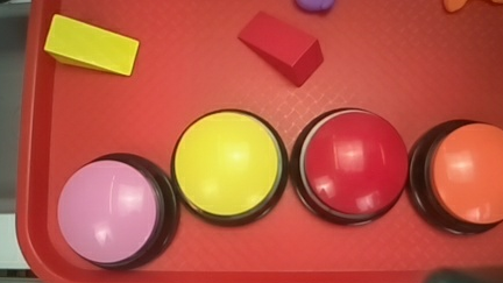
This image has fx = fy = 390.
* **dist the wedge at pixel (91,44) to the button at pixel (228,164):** 6 inches
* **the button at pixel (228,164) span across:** 3 inches
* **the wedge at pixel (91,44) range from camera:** 11 inches
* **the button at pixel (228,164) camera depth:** 10 inches
